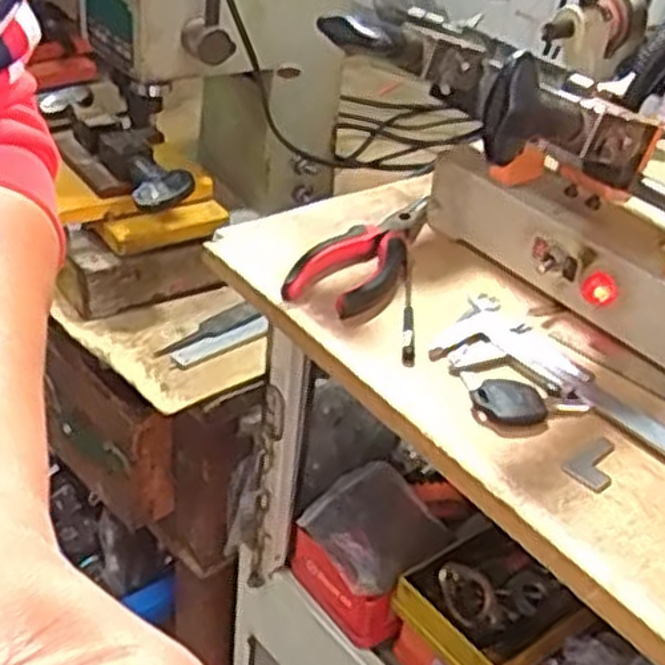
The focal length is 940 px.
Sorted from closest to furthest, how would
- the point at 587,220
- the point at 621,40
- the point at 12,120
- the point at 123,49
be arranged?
1. the point at 12,120
2. the point at 587,220
3. the point at 621,40
4. the point at 123,49

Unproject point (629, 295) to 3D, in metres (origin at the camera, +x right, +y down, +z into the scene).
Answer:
(0.161, -0.020, 0.518)

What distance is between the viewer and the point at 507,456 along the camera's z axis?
17.97 inches

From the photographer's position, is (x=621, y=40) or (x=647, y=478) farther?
(x=621, y=40)

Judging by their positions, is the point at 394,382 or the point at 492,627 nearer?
the point at 394,382

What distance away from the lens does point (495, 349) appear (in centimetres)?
51.9

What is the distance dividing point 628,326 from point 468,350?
0.09 m

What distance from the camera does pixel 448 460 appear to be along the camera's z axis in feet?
1.48

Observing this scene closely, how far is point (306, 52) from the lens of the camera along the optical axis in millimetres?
741

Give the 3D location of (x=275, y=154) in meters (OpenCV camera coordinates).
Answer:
(-0.047, -0.148, 0.786)

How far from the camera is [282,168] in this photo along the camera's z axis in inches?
31.31

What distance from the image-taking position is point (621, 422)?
0.48 metres

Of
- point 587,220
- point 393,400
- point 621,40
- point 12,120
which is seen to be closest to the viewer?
point 12,120

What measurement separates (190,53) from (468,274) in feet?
0.87

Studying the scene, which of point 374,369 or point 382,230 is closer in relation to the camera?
point 374,369

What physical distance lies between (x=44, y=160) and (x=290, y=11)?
1.435ft

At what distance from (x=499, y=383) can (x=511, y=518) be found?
81mm

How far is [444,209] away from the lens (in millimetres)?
615

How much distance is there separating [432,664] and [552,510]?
0.985 feet

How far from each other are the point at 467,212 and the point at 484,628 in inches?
11.31

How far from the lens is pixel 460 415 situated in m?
0.48

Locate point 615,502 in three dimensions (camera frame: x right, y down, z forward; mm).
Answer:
(129, 77, 436)

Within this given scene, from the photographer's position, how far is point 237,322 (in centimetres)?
74.6
